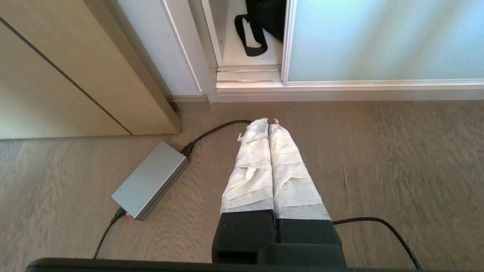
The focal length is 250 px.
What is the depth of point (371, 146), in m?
0.761
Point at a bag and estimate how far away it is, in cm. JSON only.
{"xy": [264, 16], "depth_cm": 81.7}
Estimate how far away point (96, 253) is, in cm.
68.8
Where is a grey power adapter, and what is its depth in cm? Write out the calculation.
Pixel: (138, 195)
Endpoints: (125, 210), (176, 150)
Span in the image = sqrt((176 - 125)^2 + (210 - 150)^2) = 79 px
Physical span: about 21.8 cm
Depth = focal length * physical span / span in the image = 250 * 21.8 / 79 = 69.0 cm
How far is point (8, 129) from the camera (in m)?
0.777
